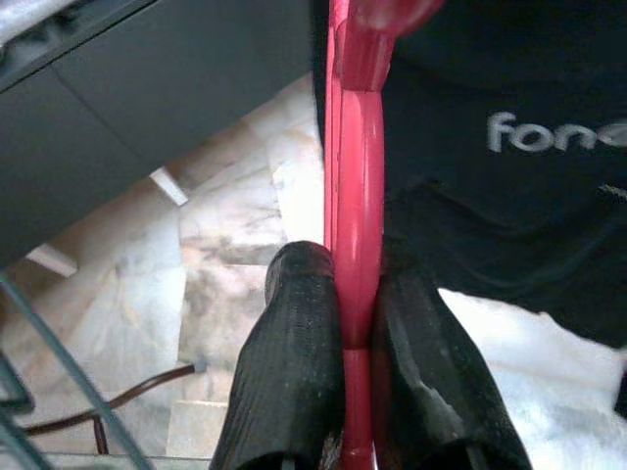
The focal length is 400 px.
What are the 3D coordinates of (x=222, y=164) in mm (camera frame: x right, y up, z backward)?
(-300, 225, -1254)

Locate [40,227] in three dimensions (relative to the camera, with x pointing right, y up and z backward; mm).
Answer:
(-667, 21, -948)

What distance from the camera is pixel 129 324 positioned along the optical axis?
1.041 meters

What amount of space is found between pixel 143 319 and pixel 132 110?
0.528 m

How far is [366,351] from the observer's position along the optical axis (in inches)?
2.91

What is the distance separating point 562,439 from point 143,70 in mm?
1060

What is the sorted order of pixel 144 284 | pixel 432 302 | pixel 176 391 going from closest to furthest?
pixel 432 302 → pixel 176 391 → pixel 144 284

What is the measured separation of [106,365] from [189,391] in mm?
261

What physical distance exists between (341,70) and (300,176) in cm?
107.8

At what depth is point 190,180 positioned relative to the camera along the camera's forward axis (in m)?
1.258

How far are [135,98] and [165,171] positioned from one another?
26.2 centimetres

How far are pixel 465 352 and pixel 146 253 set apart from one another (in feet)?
3.972

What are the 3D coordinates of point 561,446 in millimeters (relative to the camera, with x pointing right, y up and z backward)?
(417, -359, -676)

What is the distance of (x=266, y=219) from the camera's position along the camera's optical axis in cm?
109.6

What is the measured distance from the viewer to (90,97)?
2.672 feet

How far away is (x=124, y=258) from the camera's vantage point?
45.95 inches

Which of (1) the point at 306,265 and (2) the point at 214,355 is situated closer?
(1) the point at 306,265

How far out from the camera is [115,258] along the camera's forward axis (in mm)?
1178

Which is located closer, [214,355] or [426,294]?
[426,294]

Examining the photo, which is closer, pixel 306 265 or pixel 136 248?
pixel 306 265

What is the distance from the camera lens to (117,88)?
0.825 m

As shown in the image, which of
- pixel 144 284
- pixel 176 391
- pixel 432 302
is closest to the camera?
pixel 432 302

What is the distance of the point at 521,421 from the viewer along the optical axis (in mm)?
708
